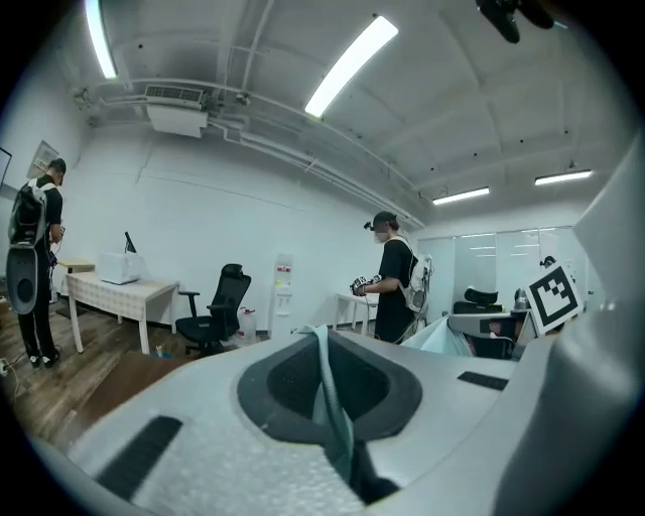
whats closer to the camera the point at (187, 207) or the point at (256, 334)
point at (187, 207)
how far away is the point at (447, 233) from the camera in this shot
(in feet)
11.8
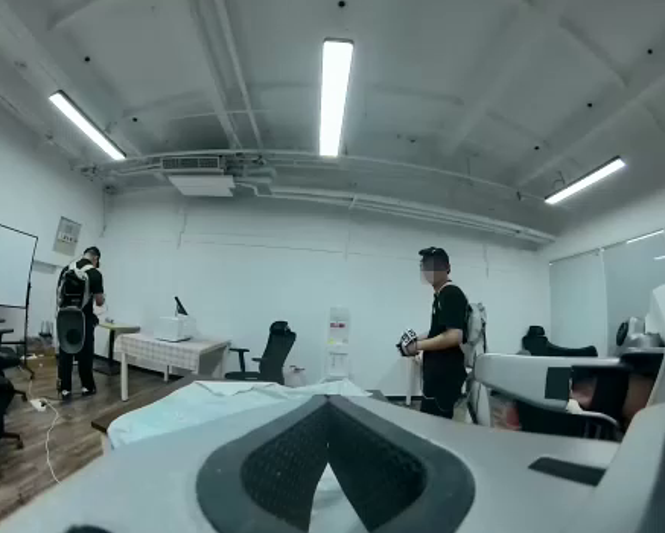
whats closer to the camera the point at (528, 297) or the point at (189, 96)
point at (189, 96)
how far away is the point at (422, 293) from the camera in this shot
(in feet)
10.9
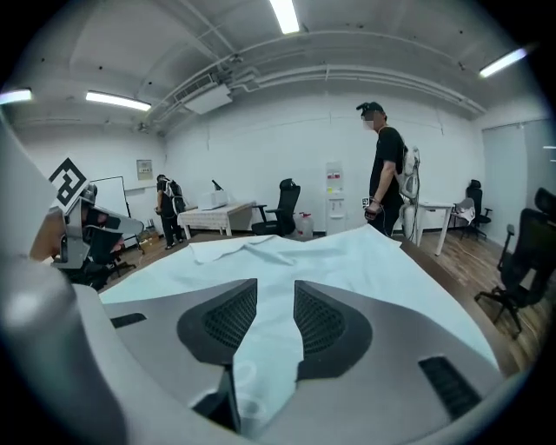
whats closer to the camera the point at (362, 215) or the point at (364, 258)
point at (364, 258)
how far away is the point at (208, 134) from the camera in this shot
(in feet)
8.2
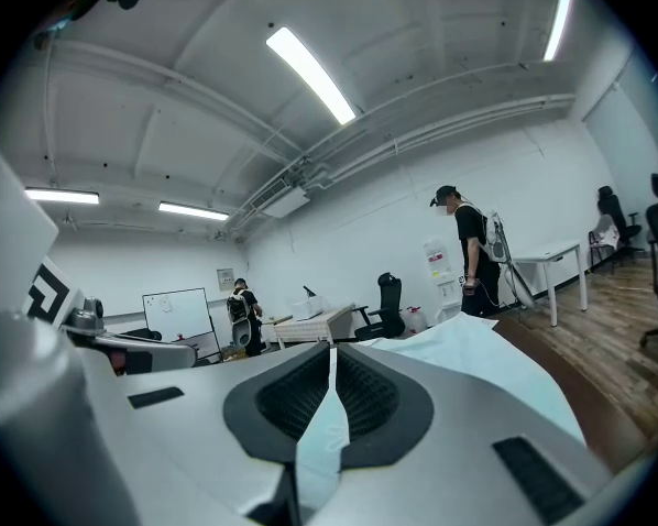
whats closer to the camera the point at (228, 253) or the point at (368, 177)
point at (368, 177)
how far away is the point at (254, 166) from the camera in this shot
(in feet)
8.4
